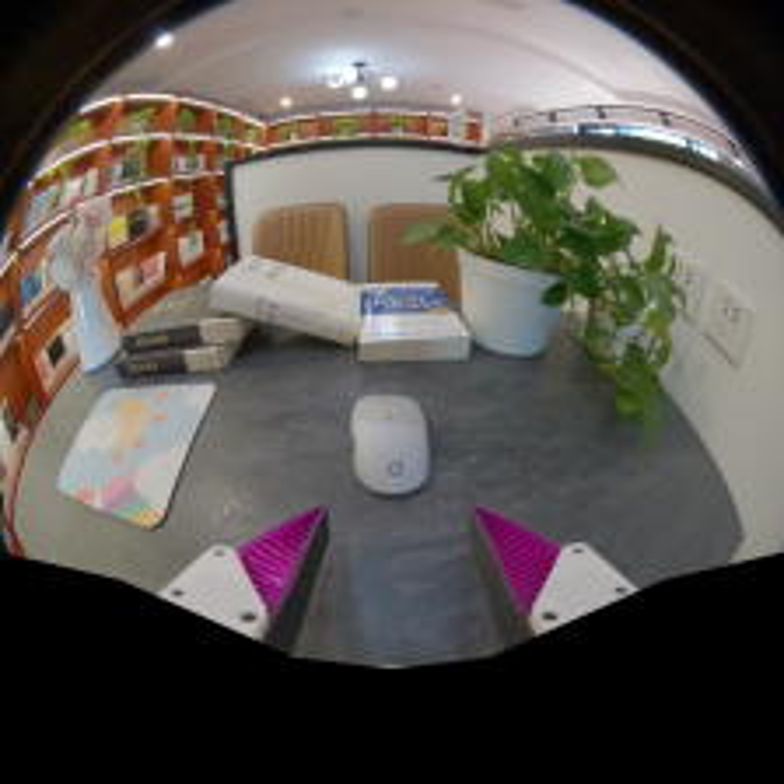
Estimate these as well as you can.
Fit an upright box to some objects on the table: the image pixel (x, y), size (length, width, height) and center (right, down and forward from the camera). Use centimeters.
- white computer mouse: [390, 435]; [8.9, 6.0, 3.8]; [-0.3, 4.2, 25.5] cm

